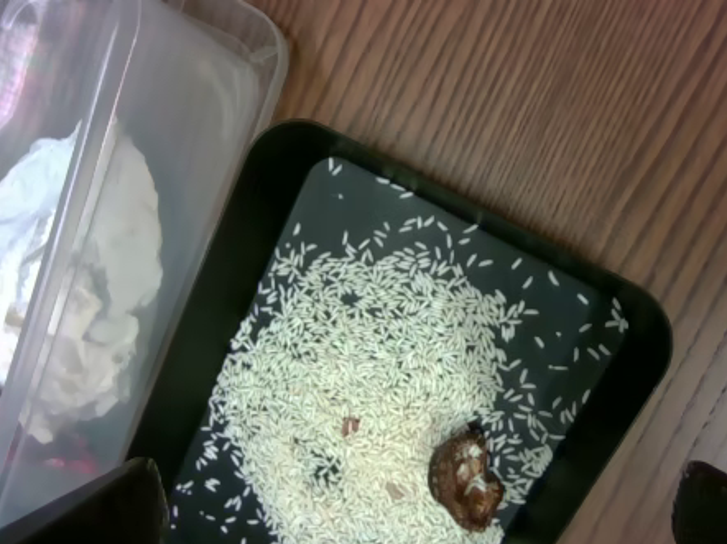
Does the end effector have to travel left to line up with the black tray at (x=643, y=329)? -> No
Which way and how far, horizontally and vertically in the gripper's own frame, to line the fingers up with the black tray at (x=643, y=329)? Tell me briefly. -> You'd move 96 mm to the right and 37 mm down.
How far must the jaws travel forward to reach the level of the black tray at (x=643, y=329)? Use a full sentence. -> Along the gripper's pointing direction, the black tray at (x=643, y=329) lies ahead of the fingertips by 129 mm.
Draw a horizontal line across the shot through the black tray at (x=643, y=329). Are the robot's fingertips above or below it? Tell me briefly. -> In the shot, the robot's fingertips are below the black tray at (x=643, y=329).
